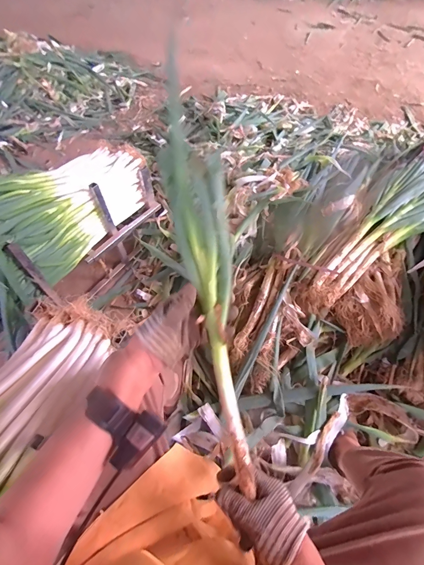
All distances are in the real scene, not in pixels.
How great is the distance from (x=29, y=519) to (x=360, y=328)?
834mm

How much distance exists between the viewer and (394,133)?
1.580 meters

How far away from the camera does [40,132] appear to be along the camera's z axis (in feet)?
6.089

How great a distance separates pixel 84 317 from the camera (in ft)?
2.387

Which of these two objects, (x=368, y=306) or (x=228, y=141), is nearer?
(x=368, y=306)

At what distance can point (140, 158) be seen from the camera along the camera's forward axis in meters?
1.117

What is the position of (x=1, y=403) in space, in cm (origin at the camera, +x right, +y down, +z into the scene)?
(-42.3, 24.3, 60.7)

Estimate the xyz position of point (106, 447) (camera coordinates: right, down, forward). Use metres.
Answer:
(-0.120, 0.188, 0.345)

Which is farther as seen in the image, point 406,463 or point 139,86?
point 139,86

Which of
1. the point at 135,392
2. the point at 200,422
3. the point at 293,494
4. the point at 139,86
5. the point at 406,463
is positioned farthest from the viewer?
the point at 139,86

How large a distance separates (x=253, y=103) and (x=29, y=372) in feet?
6.165

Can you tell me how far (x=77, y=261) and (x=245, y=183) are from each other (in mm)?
671

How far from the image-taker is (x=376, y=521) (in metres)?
0.409

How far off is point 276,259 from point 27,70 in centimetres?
198.0

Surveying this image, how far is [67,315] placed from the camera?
74.6cm

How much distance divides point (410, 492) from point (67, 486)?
44.7 centimetres

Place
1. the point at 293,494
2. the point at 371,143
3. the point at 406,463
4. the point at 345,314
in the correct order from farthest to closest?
the point at 371,143 → the point at 345,314 → the point at 293,494 → the point at 406,463

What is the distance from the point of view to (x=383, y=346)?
869 mm

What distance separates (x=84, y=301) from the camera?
2.467 feet

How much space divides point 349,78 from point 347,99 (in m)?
0.268

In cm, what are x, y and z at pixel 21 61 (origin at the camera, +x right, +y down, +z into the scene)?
(-114.0, -132.0, 180.6)

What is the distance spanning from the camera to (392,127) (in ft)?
5.270
